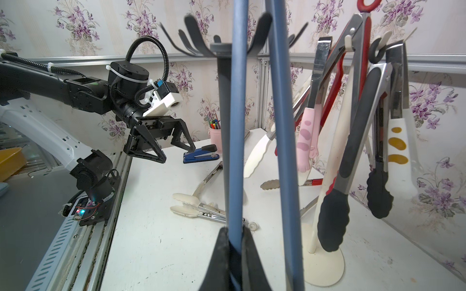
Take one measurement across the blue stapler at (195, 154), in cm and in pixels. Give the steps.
Physical span ≈ 13.5 cm
Opposite edges: (183, 156), (214, 152)
Apparent span = √((214 − 183)² + (156 − 152)²) = 31 px
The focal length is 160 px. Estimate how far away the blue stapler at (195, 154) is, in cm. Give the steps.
Distance from the camera = focal length × physical span / apparent span = 160 × 13.5 / 31 = 69.7 cm
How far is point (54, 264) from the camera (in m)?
0.379
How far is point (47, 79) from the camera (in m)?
0.343
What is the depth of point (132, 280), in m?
0.350
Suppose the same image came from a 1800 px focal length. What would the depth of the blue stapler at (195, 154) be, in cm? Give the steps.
Distance from the camera = focal length × physical span / apparent span = 1800 × 13.5 / 31 = 783.9 cm
